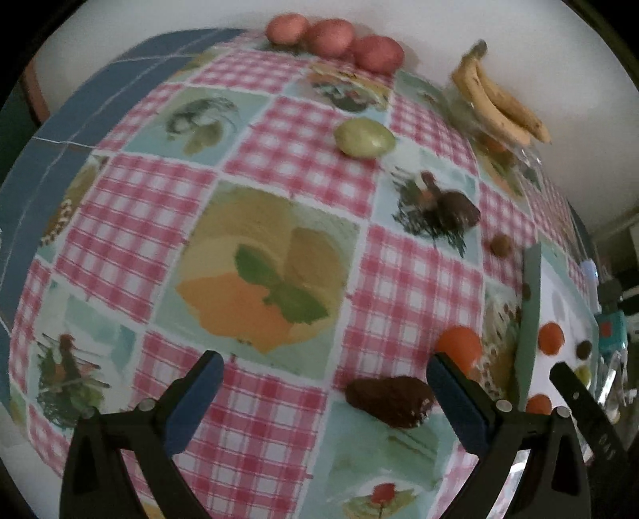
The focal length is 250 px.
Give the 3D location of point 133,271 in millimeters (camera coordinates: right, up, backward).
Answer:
(-131, 7, -132)

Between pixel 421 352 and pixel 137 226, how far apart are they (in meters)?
0.230

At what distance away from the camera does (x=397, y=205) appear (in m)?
0.197

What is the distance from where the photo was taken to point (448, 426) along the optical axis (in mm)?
153

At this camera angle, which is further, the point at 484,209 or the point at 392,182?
the point at 484,209

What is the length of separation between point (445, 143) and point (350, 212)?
185mm

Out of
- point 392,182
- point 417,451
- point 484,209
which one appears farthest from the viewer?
point 484,209

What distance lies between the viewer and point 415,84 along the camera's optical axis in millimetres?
297

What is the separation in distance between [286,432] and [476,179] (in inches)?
12.51

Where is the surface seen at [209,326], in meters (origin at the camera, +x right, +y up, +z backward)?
(-0.070, -0.028, -0.137)

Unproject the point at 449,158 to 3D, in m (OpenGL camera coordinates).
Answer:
(0.147, 0.143, -0.234)

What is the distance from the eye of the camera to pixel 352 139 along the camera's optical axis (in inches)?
6.86

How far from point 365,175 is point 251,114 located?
127 millimetres

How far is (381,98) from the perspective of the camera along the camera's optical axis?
0.243m

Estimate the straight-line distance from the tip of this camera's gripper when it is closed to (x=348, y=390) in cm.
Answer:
3.6

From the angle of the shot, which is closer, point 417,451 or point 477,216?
point 417,451

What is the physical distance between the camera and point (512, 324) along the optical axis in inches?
7.76

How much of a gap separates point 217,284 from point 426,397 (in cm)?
14.9

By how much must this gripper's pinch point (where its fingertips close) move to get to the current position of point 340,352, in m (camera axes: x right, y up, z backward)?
(0.011, -0.011, -0.021)

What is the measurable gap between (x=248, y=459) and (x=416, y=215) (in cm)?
22.6

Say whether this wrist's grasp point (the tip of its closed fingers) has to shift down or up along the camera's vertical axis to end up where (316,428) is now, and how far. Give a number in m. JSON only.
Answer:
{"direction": "down", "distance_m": 0.058}

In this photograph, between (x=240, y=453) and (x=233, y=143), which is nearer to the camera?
(x=240, y=453)

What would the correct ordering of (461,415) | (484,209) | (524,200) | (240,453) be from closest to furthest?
(461,415), (240,453), (484,209), (524,200)

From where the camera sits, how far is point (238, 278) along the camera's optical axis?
0.150 m

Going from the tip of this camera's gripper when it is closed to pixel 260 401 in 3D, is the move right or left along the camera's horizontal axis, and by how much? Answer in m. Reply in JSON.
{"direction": "left", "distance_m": 0.037}

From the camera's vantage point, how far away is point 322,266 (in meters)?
0.166

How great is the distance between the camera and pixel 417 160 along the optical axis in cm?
22.0
